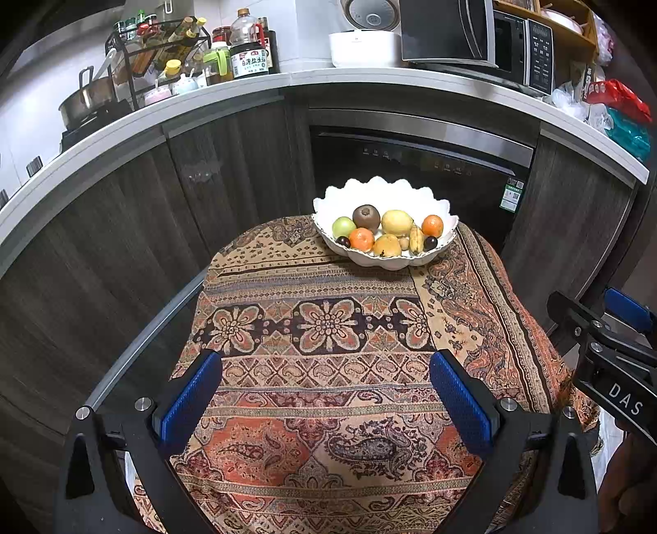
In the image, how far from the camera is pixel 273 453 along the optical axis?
0.243m

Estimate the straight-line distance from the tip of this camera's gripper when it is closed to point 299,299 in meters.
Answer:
0.285

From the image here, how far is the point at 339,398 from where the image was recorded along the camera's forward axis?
0.292 m

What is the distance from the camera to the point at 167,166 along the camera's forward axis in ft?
1.234

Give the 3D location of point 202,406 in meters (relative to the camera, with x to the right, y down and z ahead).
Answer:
(-0.049, 0.051, 0.084)

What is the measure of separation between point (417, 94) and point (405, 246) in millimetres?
361

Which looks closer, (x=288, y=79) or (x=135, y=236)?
(x=135, y=236)

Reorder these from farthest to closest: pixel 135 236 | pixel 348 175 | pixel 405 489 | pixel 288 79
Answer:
1. pixel 348 175
2. pixel 288 79
3. pixel 135 236
4. pixel 405 489

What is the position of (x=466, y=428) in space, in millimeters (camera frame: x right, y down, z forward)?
(51, 54, 69)

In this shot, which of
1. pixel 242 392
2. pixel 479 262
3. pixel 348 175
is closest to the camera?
pixel 242 392

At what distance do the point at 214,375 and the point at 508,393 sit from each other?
0.359m

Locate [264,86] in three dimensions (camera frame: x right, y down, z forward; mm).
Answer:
(-144, -458, 461)

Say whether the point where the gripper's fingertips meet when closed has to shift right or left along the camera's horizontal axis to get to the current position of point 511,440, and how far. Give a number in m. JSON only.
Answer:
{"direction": "right", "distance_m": 0.056}

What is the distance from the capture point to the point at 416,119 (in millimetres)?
473

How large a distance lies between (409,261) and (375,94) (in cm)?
42.6

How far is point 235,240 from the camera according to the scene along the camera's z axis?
1.757ft

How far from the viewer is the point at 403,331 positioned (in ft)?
1.167

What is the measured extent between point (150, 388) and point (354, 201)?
2.200 ft

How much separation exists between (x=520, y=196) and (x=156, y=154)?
30.82 inches

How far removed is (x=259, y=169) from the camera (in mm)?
598

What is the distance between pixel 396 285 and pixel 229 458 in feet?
1.200

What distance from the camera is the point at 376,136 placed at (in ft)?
1.851

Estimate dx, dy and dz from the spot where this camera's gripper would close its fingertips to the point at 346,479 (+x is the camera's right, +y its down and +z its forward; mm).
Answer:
(24, 188, 86)

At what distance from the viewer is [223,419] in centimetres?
27.3

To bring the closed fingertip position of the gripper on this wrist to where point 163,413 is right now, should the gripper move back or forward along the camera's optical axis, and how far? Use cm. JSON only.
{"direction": "back", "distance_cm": 6.9}

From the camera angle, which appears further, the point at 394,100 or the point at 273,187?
the point at 273,187

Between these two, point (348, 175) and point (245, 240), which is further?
point (348, 175)
